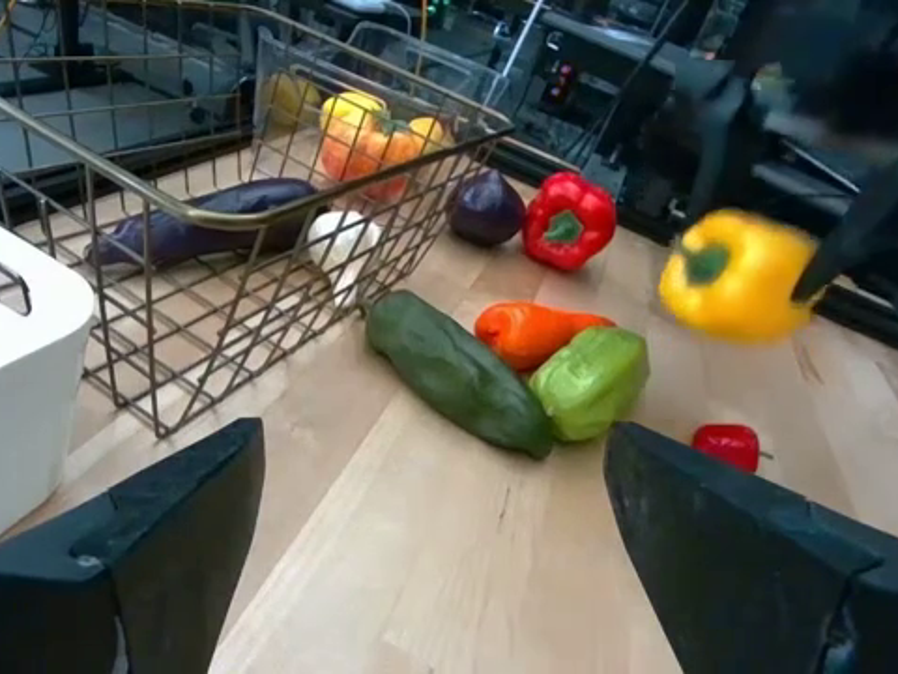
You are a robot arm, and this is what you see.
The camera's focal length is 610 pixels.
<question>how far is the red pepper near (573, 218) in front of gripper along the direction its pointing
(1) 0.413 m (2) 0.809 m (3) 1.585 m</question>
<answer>(1)</answer>
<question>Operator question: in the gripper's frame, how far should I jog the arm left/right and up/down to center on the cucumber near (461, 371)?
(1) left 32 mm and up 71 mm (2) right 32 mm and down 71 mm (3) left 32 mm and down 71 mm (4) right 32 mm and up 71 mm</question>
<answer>(2)</answer>
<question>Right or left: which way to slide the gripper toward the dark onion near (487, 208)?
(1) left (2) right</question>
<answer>(2)</answer>
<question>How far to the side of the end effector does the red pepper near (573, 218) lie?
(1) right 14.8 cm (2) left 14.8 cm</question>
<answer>(1)</answer>
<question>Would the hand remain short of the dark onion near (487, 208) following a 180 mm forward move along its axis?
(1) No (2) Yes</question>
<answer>(2)</answer>
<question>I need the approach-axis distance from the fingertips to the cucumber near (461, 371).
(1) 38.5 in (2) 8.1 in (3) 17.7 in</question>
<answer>(2)</answer>
